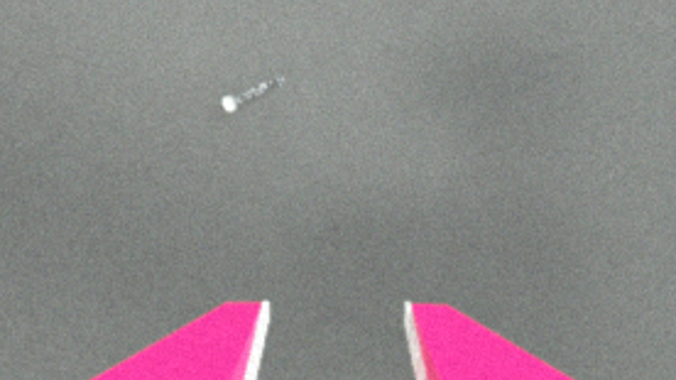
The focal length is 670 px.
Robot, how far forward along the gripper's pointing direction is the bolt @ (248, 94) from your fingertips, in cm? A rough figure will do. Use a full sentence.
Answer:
To be level with the bolt @ (248, 94), the gripper must still advance 10 cm.
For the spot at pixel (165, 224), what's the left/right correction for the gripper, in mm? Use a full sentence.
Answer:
Laterally, the spot at pixel (165, 224) lies away from the gripper tips by 62 mm left.
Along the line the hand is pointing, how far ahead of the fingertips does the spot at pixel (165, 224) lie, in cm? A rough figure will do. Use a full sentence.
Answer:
Ignoring sideways offset, the spot at pixel (165, 224) is ahead of the fingertips along the gripper's axis by 11 cm.
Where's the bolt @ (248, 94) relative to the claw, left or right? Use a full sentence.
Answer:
To grasp the bolt @ (248, 94), the jaws have to slide left.
